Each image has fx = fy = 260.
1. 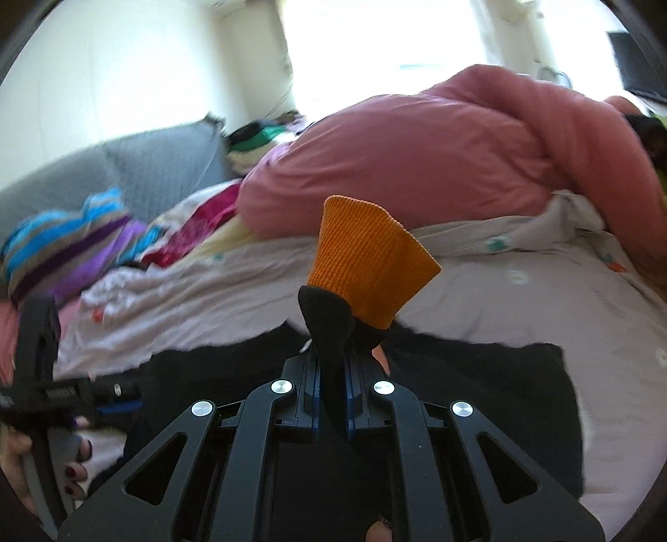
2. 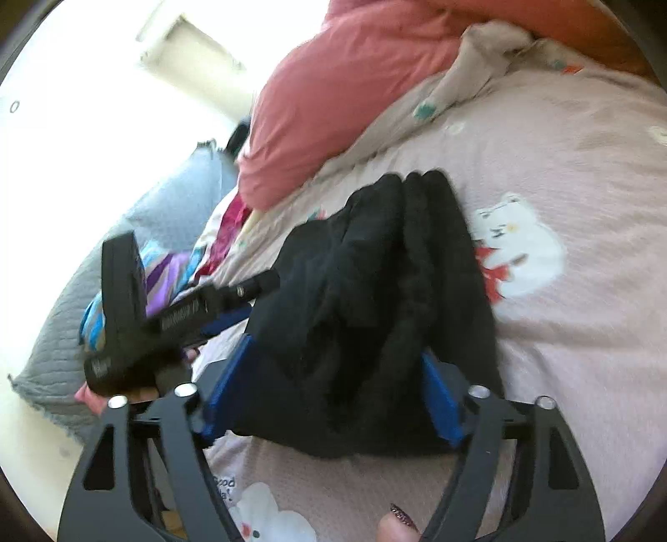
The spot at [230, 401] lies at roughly 83 mm from the camera.
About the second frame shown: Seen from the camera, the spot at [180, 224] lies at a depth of 1263 mm.
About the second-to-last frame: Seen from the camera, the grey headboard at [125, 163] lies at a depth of 845 mm.
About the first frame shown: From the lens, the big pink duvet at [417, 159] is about 362 mm away.
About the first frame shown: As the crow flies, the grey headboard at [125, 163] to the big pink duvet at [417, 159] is 1275 mm.
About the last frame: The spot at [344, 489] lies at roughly 119 mm from the camera.
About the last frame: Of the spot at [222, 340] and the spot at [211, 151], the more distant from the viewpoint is the spot at [211, 151].
